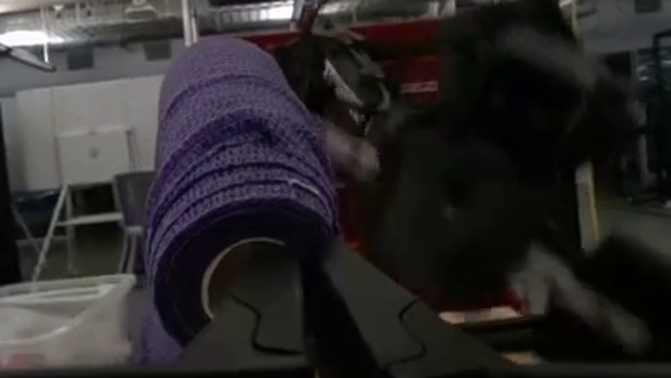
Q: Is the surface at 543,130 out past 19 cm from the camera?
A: Yes
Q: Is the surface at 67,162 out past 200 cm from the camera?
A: Yes
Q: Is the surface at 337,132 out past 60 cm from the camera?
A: No
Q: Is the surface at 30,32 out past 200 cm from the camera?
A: Yes
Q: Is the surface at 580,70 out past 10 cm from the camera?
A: Yes
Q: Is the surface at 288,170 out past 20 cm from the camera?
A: No
